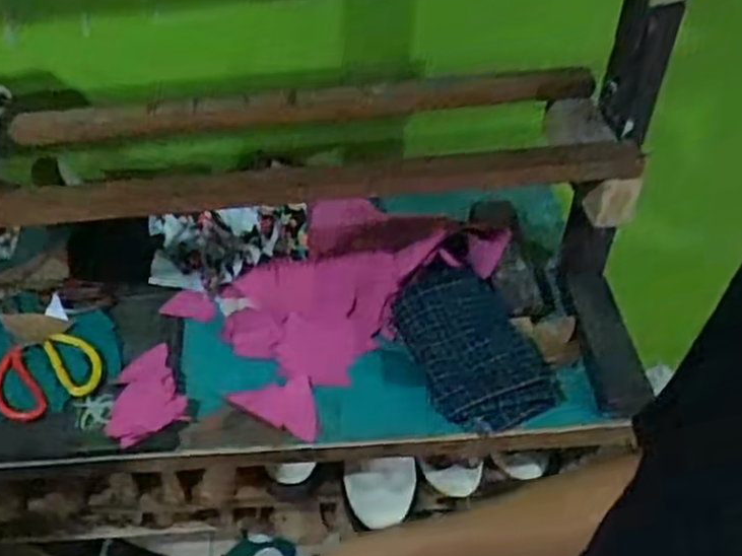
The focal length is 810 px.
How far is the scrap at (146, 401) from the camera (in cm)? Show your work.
Edge pixels: (106, 435), (183, 394)
True size ≈ 10.0 cm
Size in pixels = √((183 - 106)² + (435 - 394)²) = 87 px
Distance from the camera = focal length × true size / size in pixels = 810 × 10.0 / 87 = 93.1 cm
